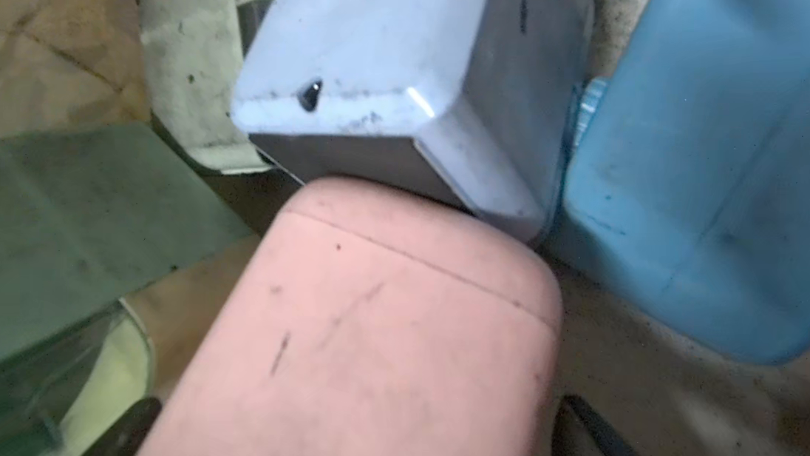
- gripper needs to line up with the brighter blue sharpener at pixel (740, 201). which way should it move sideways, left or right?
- right
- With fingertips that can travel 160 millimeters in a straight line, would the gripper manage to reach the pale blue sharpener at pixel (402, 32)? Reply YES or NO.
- YES
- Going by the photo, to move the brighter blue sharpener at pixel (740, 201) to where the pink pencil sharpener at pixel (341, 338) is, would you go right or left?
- left
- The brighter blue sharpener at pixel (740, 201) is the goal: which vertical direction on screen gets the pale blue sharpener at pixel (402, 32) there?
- down
